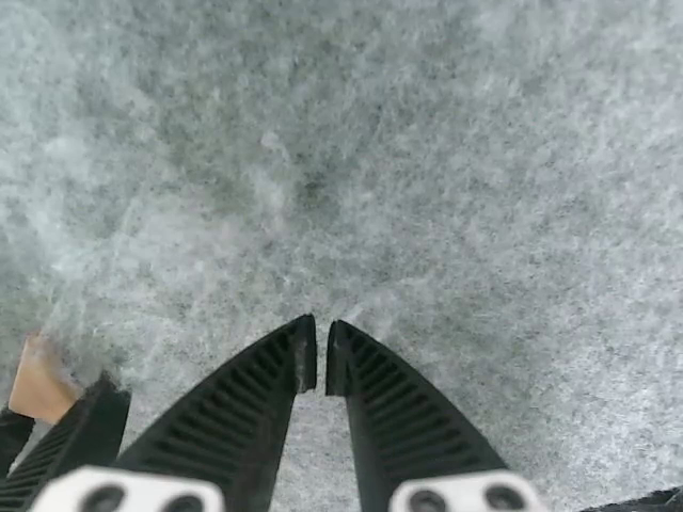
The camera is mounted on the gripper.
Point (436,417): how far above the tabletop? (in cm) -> 6.5 centimetres.
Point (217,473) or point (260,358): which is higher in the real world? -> Point (217,473).
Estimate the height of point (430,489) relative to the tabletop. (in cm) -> 8.5 centimetres.
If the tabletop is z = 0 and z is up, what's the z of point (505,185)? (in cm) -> 0.0 centimetres.
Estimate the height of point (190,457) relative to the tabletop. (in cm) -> 8.0 centimetres.
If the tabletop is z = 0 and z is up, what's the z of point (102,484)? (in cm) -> 9.0 centimetres.
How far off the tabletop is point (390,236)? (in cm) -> 0.0 centimetres.
